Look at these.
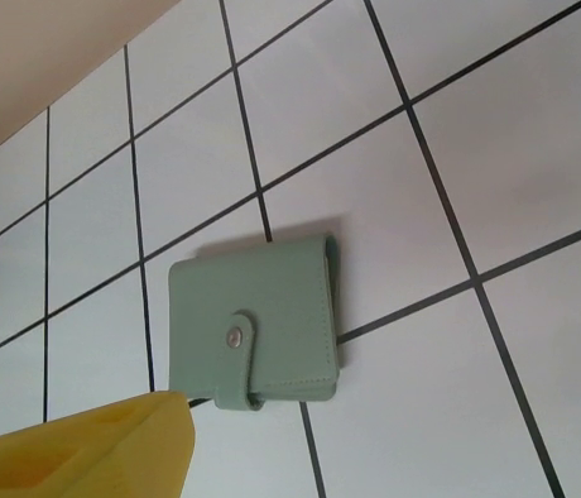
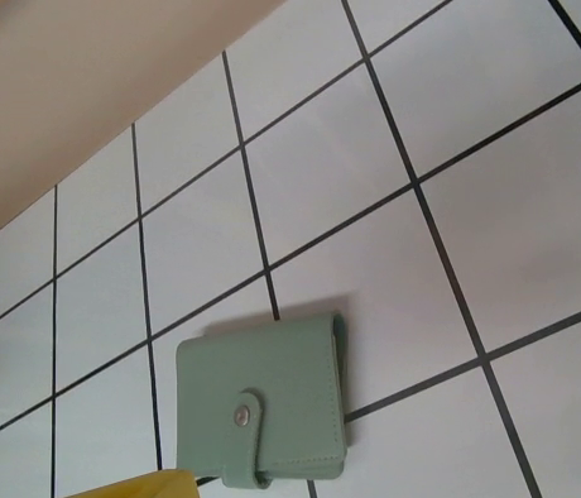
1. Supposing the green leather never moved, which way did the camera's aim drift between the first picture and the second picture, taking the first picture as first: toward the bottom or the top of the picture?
the top
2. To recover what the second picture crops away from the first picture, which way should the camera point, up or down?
down
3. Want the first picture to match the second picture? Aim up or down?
up
